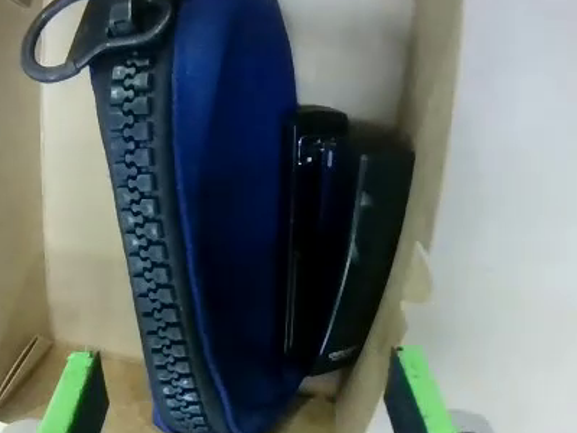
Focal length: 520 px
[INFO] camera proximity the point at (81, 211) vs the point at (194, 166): the point at (194, 166)
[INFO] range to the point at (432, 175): 0.17 m
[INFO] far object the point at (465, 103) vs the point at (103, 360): the point at (103, 360)
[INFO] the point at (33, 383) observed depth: 0.25 m
